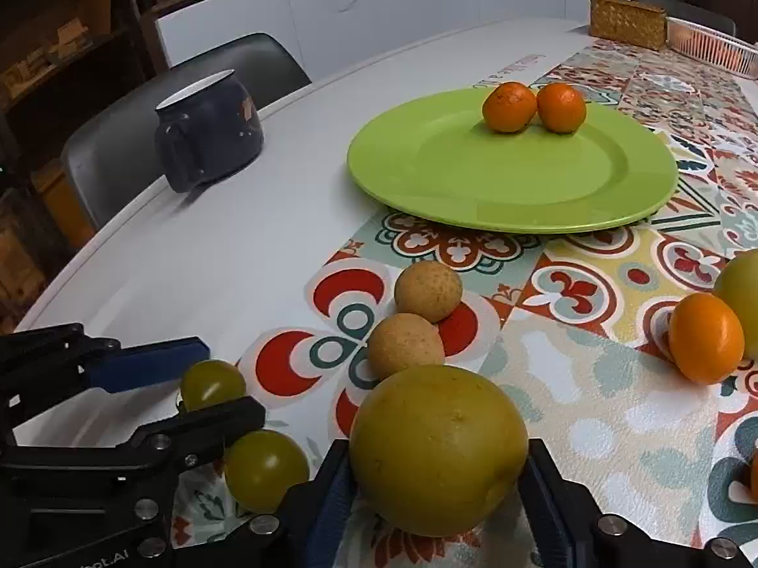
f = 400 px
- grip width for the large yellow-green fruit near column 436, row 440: 4.6 centimeters
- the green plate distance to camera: 25.7 centimeters
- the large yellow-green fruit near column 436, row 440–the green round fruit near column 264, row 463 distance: 6.1 centimeters
